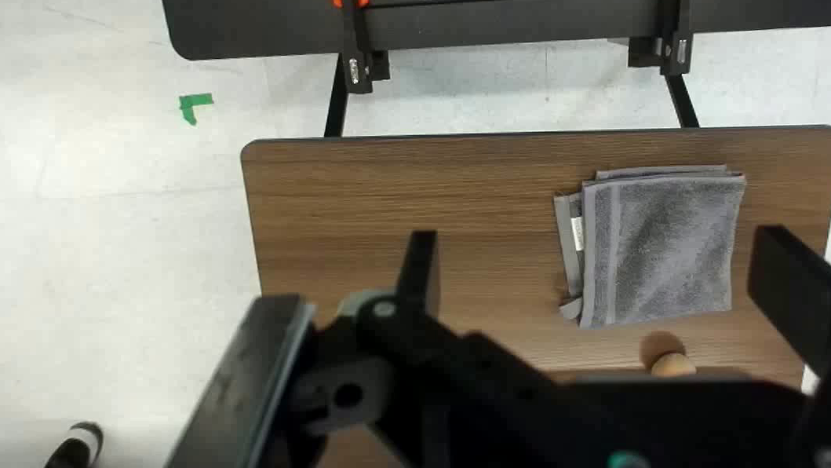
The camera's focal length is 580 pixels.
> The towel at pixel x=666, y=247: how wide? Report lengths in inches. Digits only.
6.9
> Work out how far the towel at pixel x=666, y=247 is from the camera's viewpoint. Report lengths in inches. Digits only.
23.6
